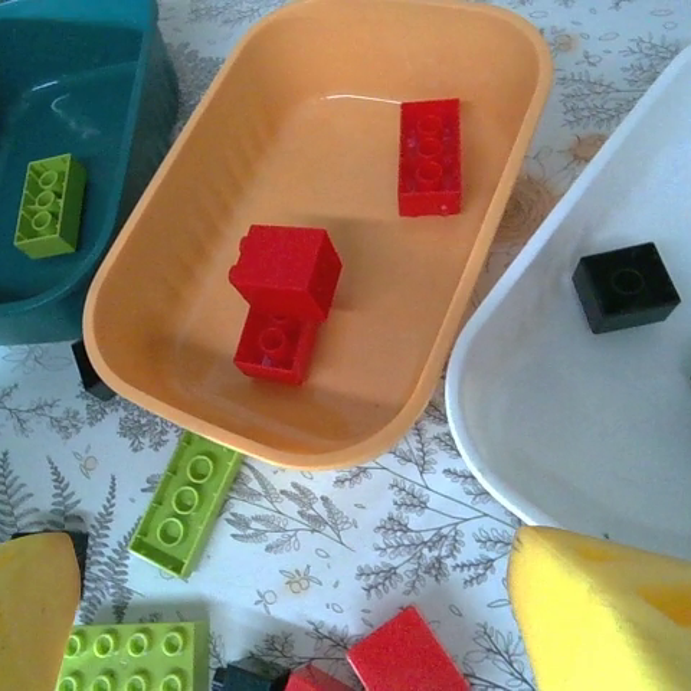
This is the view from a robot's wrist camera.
To hold on to the lime green brick at pixel (174, 529) with a single half-width crop, which side should I cut away, right or left?
1: right
2: left
1
Seen from the camera, would moving leftward make the gripper's sideways miss of the lime green brick at pixel (174, 529) worse?
1: no
2: yes
1
